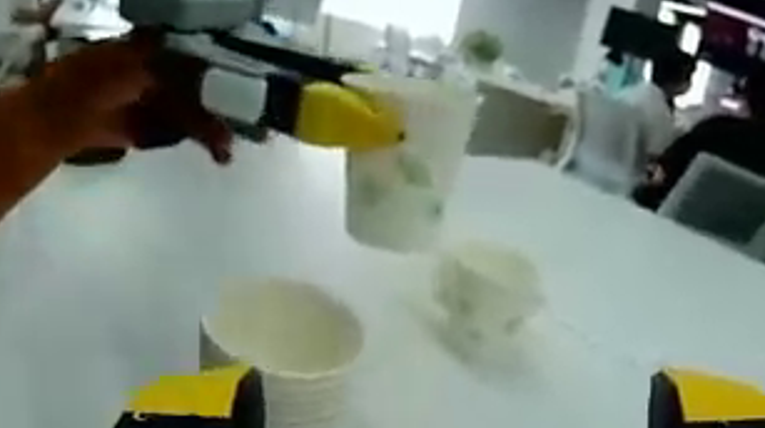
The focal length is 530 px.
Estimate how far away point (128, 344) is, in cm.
30.0
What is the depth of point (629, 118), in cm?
238.1
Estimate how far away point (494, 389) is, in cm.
38.3
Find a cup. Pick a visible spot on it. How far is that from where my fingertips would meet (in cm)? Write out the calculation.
Where the fingertips would meet: pixel (493, 353), depth ~ 12.8 cm
Cup: pixel (399, 187), depth ~ 26.3 cm
Ahead = object depth - fingertip depth = 26.3 - 12.8 = 13.5 cm
Right of the fingertips ~ -3.6 cm
Down from the fingertips ~ -3.1 cm
Straight-line distance = sqrt(ahead**2 + right**2 + down**2) = sqrt(13.5**2 + (-3.6)**2 + (-3.1)**2) = 14.3 cm
